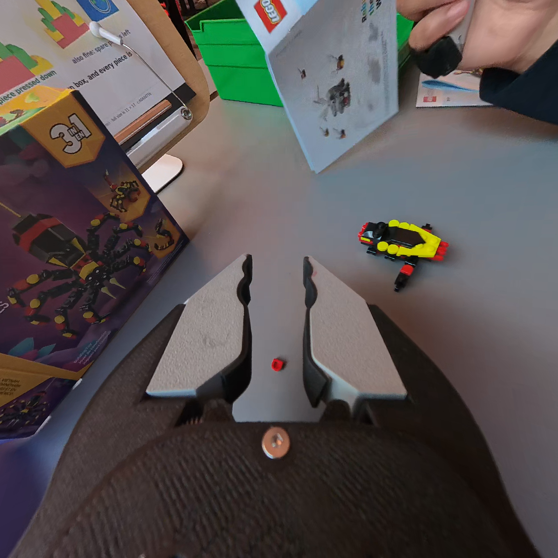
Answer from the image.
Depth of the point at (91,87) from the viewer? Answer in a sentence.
The image puts the point at (91,87) at a depth of 8.4 inches.
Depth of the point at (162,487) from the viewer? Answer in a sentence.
The image puts the point at (162,487) at a depth of 1.7 inches.
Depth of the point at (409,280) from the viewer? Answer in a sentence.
The image puts the point at (409,280) at a depth of 7.6 inches.
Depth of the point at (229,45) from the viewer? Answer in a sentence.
The image puts the point at (229,45) at a depth of 13.2 inches.
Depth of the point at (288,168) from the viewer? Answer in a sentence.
The image puts the point at (288,168) at a depth of 11.5 inches.
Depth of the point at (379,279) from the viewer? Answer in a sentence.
The image puts the point at (379,279) at a depth of 7.7 inches.
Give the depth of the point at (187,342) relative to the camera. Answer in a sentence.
Looking through the camera, the point at (187,342) is about 3.0 inches away.
